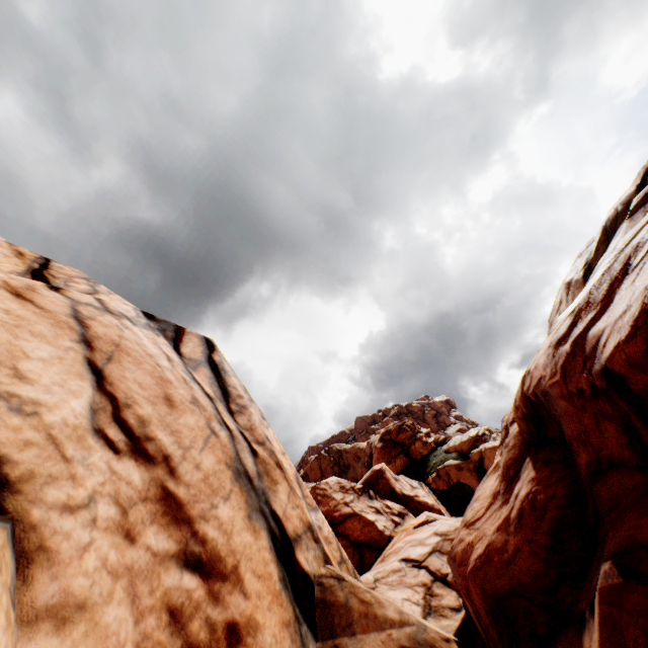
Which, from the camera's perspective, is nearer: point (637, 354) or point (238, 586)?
point (637, 354)

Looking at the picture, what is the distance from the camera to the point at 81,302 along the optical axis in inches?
301

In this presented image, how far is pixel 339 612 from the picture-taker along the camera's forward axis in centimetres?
813

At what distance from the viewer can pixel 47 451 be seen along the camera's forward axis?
175 inches

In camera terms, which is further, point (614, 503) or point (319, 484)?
point (319, 484)

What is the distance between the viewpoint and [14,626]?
9.65 feet

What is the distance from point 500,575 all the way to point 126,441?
8418mm

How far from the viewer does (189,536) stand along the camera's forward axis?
6.18m

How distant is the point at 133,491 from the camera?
5613mm

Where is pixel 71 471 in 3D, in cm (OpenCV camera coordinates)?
(-362, 211, 464)

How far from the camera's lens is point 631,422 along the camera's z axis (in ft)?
16.1

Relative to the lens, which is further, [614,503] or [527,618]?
[527,618]

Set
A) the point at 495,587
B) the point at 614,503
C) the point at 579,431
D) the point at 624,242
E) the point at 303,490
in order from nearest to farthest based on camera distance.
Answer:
the point at 614,503 → the point at 579,431 → the point at 624,242 → the point at 495,587 → the point at 303,490

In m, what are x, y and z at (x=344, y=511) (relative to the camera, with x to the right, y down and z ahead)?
(1.39, 12.60, 21.73)

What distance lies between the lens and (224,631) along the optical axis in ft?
18.6

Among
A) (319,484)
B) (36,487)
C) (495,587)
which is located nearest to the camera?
(36,487)

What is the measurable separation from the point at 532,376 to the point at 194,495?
26.7 feet

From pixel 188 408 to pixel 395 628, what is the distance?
7.30 meters

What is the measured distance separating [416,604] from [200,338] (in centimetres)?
1204

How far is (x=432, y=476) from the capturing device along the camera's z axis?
48.2 m

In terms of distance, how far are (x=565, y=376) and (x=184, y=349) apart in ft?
34.2

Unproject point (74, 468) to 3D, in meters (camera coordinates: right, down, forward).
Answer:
(-3.63, 2.10, 4.72)

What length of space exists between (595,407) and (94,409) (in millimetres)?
8658
